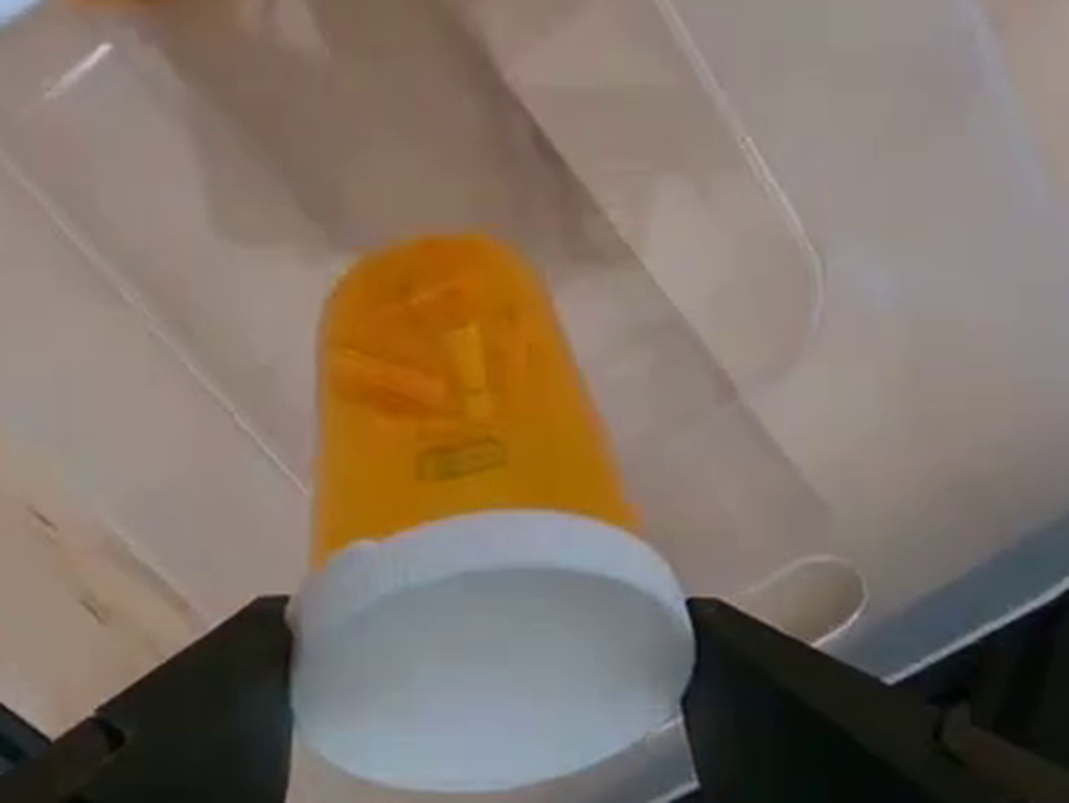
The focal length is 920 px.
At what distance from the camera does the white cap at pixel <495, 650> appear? 0.098 metres
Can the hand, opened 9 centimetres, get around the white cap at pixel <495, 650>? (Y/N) Y
